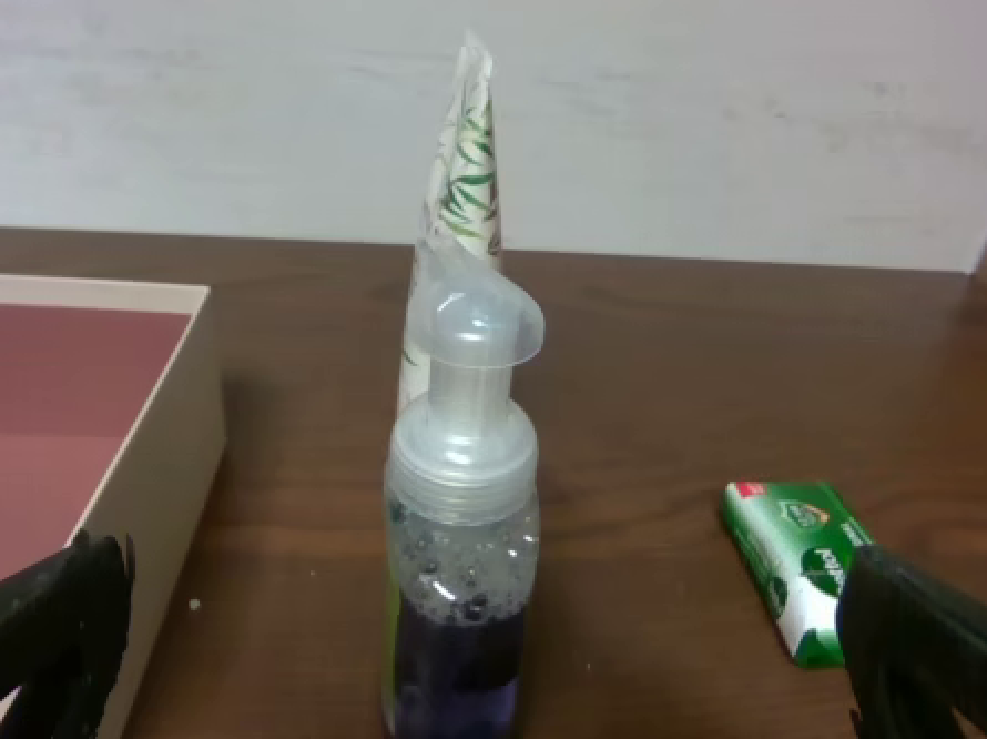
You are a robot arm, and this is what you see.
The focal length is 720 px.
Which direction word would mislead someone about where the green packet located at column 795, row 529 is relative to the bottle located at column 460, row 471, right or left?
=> Left
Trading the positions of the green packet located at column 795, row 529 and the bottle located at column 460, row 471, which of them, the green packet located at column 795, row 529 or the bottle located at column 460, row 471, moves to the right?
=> The bottle
